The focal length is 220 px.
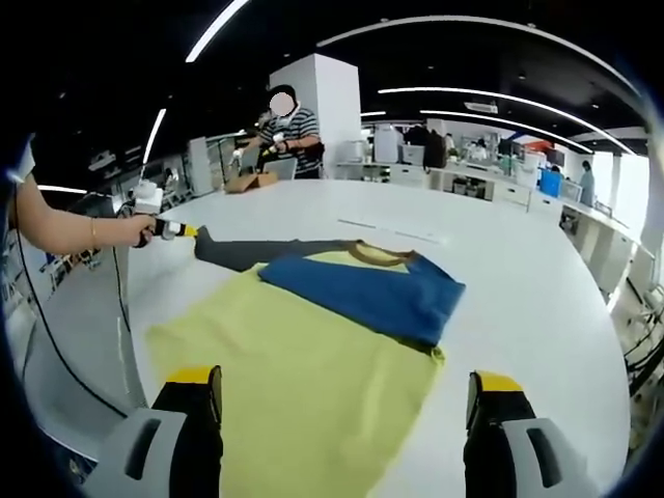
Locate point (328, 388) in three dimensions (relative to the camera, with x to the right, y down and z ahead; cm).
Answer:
(-1.2, 11.4, 18.6)

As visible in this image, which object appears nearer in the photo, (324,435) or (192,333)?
(324,435)

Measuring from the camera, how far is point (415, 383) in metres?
0.183

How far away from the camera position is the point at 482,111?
377.2 centimetres

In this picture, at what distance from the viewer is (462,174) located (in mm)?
1896

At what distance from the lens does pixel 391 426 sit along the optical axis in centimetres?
14.5

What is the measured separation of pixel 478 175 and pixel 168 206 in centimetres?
590.7

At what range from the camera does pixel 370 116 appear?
17.205 feet

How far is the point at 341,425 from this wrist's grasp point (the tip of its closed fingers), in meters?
0.082

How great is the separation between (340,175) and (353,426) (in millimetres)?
3081

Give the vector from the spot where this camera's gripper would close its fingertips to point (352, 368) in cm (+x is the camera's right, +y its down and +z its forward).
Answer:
(0.0, 4.8, 8.2)

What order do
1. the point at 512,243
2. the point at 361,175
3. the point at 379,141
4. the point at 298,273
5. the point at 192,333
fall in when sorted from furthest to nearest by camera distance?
1. the point at 361,175
2. the point at 379,141
3. the point at 512,243
4. the point at 298,273
5. the point at 192,333

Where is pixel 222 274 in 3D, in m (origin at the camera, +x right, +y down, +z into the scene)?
(-0.233, 0.012, 0.389)

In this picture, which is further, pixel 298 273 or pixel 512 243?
pixel 512 243

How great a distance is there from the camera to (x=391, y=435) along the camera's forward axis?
0.455 feet

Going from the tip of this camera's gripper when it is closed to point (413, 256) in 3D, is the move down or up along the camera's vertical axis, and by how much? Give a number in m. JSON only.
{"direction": "up", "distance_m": 0.076}

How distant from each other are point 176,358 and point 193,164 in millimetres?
6396

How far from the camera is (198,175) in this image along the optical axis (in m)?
4.714

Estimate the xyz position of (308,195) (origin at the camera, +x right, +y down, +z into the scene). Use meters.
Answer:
(-0.141, -0.317, 0.918)

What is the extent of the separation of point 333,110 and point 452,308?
3238 mm

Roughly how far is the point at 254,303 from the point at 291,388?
0.518 feet

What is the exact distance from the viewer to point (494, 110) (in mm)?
3464

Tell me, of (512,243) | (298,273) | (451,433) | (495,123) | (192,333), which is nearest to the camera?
(451,433)

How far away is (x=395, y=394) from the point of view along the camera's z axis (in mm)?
173

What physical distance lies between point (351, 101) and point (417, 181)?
1849mm

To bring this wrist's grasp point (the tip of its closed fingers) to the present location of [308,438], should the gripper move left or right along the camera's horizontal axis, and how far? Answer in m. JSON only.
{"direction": "left", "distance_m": 0.038}

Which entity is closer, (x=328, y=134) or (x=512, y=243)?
(x=512, y=243)
